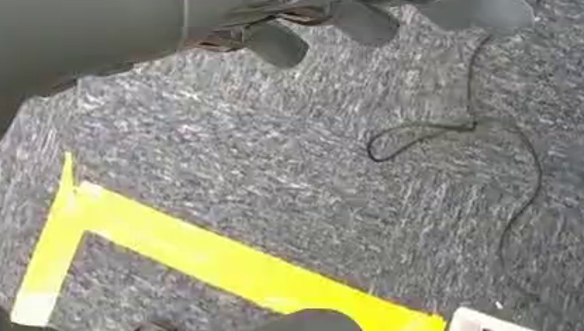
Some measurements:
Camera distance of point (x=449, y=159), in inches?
Maybe 28.9 in.
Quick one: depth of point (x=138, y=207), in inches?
The depth is 34.8 in.
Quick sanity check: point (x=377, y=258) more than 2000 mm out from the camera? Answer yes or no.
no
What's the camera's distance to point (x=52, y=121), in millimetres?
Depth: 958 mm.
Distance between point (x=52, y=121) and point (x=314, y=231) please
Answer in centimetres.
Somewhere around 44.7 cm.
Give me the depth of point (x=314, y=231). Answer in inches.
Its depth is about 30.9 in.
